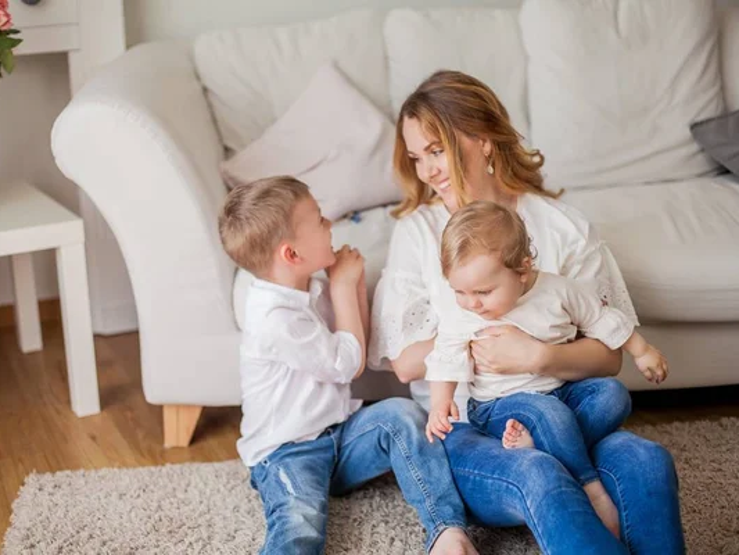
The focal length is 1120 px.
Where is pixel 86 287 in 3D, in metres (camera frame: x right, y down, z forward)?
(-0.67, 0.02, 2.66)

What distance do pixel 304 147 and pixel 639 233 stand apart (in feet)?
2.74

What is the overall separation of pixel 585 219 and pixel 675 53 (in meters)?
1.05

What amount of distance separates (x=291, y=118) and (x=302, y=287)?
0.75m

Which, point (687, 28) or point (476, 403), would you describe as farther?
point (687, 28)

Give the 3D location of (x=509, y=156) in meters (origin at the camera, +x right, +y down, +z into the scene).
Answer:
(0.28, -0.24, 2.22)

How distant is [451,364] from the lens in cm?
200

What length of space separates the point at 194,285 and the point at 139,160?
11.5 inches

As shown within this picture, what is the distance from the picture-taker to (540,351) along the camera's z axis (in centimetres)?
197

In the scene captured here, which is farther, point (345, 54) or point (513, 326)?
point (345, 54)

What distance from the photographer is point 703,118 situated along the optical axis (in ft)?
10.1

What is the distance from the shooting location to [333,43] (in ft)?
9.85

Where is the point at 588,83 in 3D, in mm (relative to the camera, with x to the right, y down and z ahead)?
(587, -519, 3015)

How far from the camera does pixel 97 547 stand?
211 cm

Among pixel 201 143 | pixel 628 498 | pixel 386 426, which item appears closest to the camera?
pixel 628 498

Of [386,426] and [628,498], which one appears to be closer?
[628,498]

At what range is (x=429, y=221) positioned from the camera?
2.24 m

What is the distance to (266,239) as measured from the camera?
2115mm

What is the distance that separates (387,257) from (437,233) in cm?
27

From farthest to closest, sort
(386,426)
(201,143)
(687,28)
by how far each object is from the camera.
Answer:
(687,28) > (201,143) > (386,426)

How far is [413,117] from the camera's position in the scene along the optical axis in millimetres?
2154

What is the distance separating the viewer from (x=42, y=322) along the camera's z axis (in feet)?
11.1

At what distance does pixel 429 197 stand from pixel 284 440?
1.86 feet
